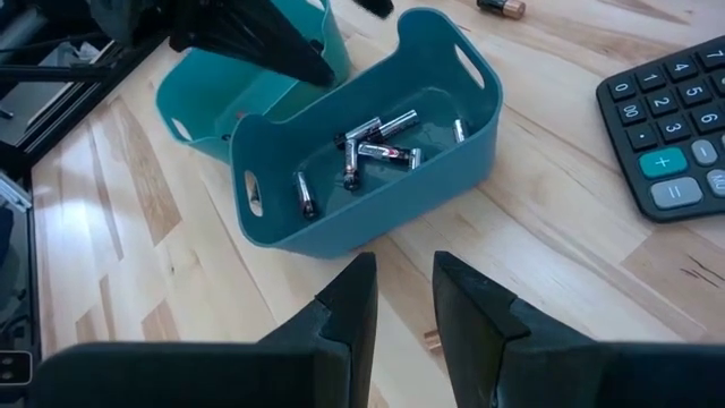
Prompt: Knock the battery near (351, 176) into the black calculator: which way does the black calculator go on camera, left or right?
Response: Right.

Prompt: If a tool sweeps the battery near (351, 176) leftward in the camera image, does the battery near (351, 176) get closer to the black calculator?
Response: No.

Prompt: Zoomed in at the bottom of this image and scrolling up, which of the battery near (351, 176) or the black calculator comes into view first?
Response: The battery.

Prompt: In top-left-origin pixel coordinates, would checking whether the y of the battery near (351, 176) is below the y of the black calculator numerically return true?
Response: No.

